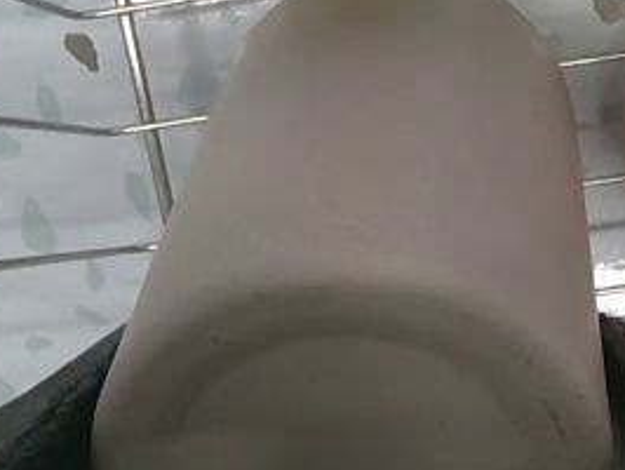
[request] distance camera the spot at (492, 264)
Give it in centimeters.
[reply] 9.9 centimeters
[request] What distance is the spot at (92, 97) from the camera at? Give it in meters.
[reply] 0.265 meters
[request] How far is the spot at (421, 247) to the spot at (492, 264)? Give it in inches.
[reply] 0.3 inches
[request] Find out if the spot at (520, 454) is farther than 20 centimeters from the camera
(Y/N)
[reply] N
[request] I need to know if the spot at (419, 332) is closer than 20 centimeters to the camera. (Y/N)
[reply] Y
